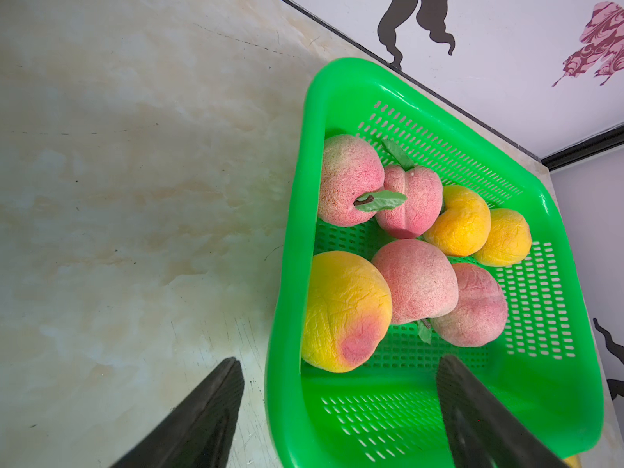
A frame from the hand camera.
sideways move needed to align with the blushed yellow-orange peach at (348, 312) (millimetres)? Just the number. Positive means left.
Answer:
-7
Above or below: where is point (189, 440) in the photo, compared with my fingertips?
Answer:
Below
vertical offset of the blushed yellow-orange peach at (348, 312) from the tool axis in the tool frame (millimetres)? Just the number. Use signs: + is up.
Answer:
-27
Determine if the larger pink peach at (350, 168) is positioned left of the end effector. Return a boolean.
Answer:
False
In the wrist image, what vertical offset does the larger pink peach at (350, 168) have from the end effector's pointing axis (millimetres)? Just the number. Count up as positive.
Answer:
35
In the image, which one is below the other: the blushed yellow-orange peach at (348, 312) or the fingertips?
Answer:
The fingertips
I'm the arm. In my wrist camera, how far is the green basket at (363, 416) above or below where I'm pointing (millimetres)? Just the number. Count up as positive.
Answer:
-105
